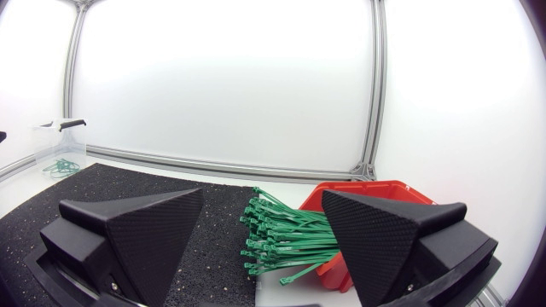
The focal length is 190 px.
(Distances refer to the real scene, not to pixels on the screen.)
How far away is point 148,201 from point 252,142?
57.5 centimetres

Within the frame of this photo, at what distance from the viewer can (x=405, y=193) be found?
29.3 cm

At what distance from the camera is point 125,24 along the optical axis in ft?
1.691

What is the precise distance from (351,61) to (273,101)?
12.03 inches

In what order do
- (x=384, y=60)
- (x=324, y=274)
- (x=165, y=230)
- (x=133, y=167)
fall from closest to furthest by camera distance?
(x=165, y=230) → (x=324, y=274) → (x=384, y=60) → (x=133, y=167)

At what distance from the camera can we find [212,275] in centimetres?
21.9

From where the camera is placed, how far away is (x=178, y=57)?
565 mm

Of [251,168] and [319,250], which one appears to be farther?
[251,168]

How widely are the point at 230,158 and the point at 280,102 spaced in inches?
9.65

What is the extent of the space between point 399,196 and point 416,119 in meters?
0.235

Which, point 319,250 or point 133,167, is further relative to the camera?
point 133,167

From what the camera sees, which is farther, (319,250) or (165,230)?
(319,250)

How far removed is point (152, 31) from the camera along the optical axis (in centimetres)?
53.5

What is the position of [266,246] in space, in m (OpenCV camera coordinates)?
(0.002, 0.116, 0.199)

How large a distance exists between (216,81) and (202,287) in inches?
22.00

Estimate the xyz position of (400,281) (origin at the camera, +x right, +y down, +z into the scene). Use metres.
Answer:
(0.041, 0.042, 0.037)

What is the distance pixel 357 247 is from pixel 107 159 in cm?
85.5

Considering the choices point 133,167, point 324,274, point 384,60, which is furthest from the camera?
point 133,167

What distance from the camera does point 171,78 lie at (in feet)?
1.904

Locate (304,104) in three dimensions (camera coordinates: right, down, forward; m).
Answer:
(0.125, -0.127, 0.607)

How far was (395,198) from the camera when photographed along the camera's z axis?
0.310 m

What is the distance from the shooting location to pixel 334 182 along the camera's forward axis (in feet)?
1.019

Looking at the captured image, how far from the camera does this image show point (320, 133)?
0.629 m
